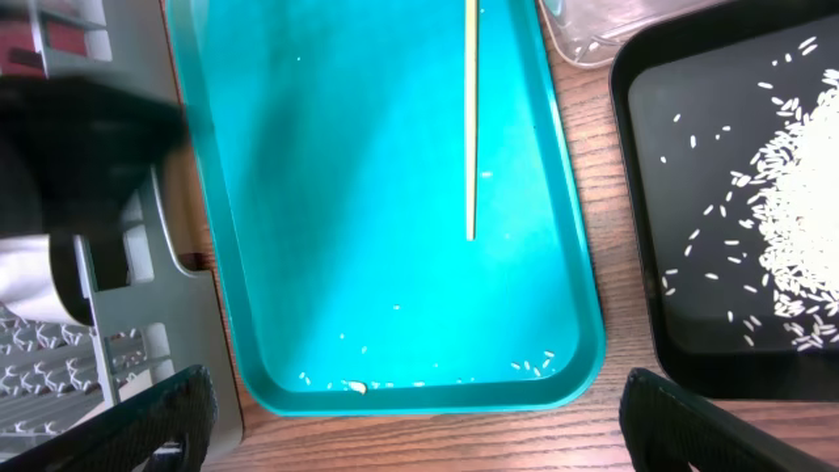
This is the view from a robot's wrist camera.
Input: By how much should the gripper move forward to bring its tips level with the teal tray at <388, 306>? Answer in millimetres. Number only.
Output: 197
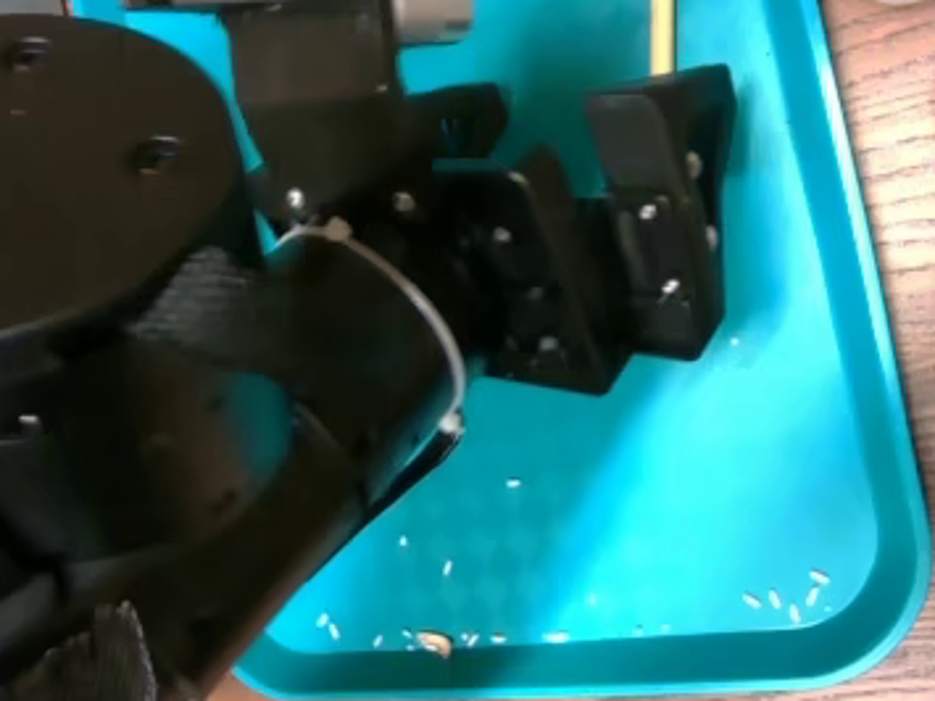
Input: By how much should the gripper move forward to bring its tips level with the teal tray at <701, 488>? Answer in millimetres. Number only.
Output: 170
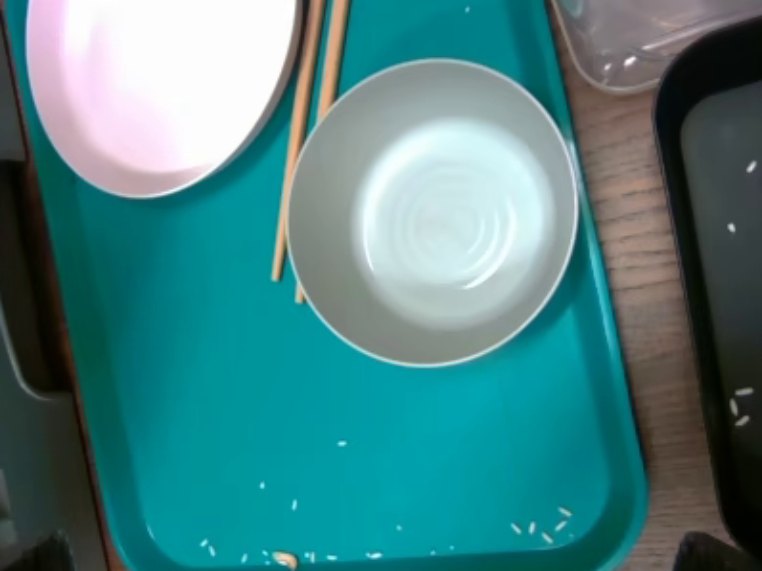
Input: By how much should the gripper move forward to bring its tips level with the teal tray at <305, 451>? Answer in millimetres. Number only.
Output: 200
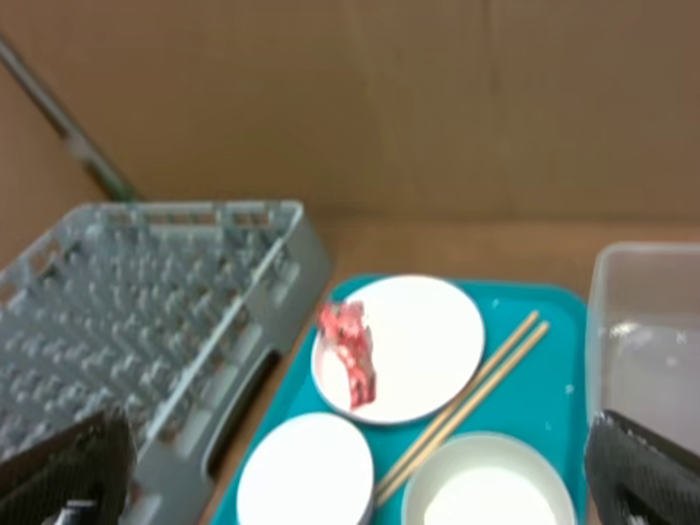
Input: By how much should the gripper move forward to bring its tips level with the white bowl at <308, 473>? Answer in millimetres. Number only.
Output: 247
